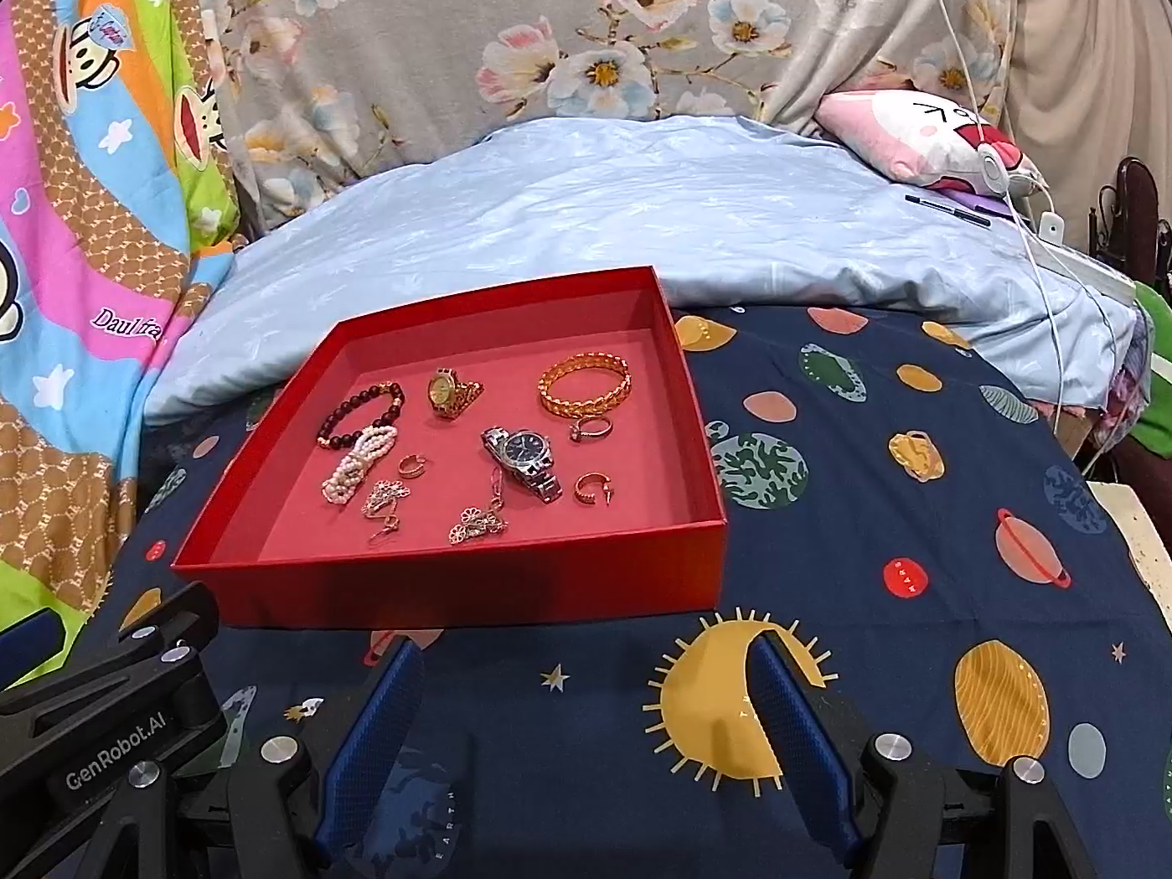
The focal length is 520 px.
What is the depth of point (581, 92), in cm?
80.4
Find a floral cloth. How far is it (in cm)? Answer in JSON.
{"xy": [374, 100], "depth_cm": 75.6}
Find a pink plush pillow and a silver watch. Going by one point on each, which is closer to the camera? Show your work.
Pink plush pillow: pixel (918, 137), depth ≈ 55.9 cm
Silver watch: pixel (523, 452), depth ≈ 24.7 cm
Depths: 24.7 < 55.9
Closer to the camera: silver watch
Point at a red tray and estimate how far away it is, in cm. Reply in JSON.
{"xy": [634, 573], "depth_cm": 17.4}
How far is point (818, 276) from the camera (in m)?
0.34
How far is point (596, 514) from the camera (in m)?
0.24
